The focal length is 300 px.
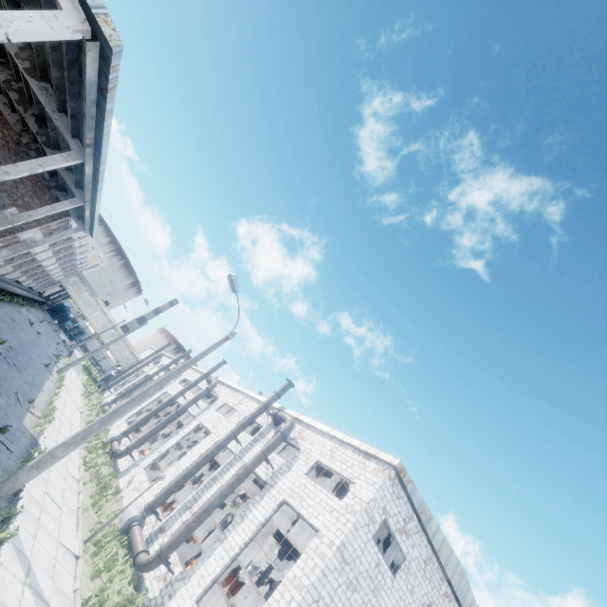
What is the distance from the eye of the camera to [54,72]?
1010 cm

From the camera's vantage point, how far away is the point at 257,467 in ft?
55.6

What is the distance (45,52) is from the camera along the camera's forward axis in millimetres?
10672

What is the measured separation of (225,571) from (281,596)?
340cm

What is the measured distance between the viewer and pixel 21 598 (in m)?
7.48

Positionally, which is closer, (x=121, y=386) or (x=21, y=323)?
(x=21, y=323)

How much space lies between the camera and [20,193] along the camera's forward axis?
21.6 m

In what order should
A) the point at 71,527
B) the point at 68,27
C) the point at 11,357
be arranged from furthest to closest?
the point at 11,357 → the point at 71,527 → the point at 68,27

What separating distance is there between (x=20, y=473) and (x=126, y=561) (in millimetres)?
8500

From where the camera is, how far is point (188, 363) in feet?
41.4

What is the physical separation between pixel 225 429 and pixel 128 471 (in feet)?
28.4

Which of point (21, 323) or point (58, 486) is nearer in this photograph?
point (58, 486)

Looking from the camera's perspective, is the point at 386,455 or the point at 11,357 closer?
the point at 386,455

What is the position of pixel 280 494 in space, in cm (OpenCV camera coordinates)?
(-119, 982, 1560)

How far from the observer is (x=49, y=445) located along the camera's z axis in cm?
1559

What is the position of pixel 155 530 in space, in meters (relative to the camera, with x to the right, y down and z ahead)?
(-8.39, 12.84, 17.16)

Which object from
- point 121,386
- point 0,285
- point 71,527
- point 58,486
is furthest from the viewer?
point 121,386

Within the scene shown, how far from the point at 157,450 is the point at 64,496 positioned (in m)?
12.3

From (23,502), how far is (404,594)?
53.7ft

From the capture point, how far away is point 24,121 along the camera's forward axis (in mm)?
20719

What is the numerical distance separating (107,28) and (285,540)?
132ft

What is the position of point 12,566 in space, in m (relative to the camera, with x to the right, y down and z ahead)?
(-7.58, 6.87, 7.92)

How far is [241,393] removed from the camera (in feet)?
91.2
